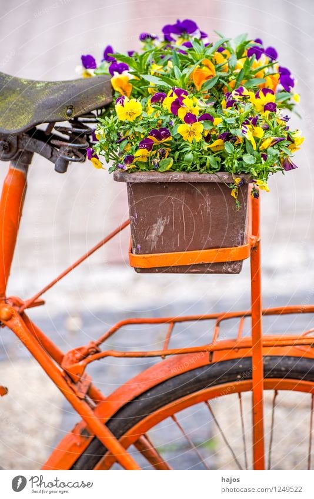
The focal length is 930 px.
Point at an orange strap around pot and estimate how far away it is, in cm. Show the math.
Location: (192, 257)
Opposite edges: (130, 263), (256, 243)
Apparent span = √((256 - 130)² + (263 - 243)²) = 128 px
True span ≈ 17.7 cm
Distance = focal length × true span / apparent span = 930 × 17.7 / 128 = 128.6 cm
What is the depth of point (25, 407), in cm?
205.6
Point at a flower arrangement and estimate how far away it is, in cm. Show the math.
Location: (196, 107)
Opposite edges: (83, 74), (299, 130)
Apparent span = √((299 - 83)² + (130 - 74)²) = 223 px
True span ≈ 30.9 cm
Distance = focal length × true span / apparent span = 930 × 30.9 / 223 = 128.9 cm
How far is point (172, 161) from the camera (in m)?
1.25
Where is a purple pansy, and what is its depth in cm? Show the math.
Location: (179, 29)
Opposite edges: (163, 33), (196, 24)
Apparent span = √((196 - 163)² + (33 - 24)²) = 34 px
True span ≈ 5.4 cm
Distance = focal length × true span / apparent span = 930 × 5.4 / 34 = 147.7 cm
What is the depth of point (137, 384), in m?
1.50
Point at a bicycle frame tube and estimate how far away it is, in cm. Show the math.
Location: (257, 345)
Opposite edges: (255, 200), (257, 468)
Apparent span = √((257 - 255)² + (468 - 200)²) = 268 px
True span ≈ 40.8 cm
Distance = focal length × true span / apparent span = 930 × 40.8 / 268 = 141.6 cm
